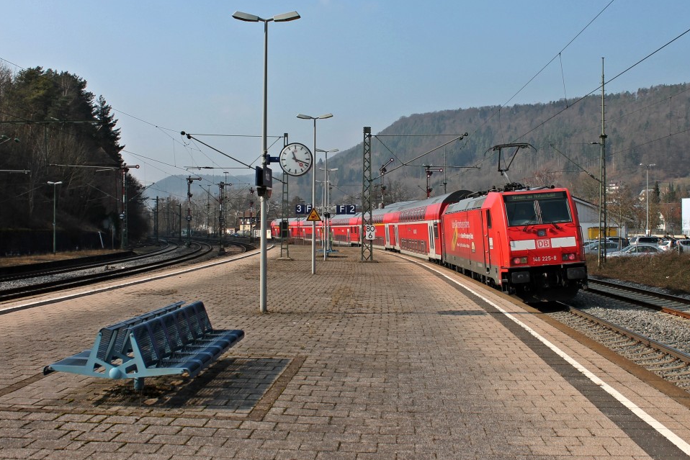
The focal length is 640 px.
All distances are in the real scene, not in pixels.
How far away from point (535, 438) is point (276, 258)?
32.0m

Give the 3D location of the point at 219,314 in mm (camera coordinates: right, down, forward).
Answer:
(-2418, 1624, 12542)

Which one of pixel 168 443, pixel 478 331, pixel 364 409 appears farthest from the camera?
pixel 478 331

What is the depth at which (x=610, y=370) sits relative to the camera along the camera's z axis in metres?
7.74

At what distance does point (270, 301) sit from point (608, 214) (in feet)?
149

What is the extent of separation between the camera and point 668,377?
803cm

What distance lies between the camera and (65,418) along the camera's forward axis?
562 centimetres

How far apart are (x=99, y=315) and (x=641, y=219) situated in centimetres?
7170

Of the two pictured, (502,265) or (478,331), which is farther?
(502,265)

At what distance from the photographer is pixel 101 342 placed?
20.7 ft

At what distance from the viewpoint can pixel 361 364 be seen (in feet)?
25.9

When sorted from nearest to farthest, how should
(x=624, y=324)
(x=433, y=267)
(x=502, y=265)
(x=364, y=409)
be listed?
(x=364, y=409), (x=624, y=324), (x=502, y=265), (x=433, y=267)

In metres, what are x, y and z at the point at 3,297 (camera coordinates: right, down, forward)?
(-8.74, 1.73, 16.88)

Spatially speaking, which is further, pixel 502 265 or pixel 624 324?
pixel 502 265

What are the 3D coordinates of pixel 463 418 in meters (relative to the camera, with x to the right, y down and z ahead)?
(1.05, 1.67, 5.67)

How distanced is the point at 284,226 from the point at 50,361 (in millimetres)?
24850

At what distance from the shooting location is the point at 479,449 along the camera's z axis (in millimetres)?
4873

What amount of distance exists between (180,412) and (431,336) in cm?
521

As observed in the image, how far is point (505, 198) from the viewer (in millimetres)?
15564

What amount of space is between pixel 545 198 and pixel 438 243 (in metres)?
15.6

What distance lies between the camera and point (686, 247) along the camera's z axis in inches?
1515

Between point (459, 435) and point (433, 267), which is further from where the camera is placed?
point (433, 267)

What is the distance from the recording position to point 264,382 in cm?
686
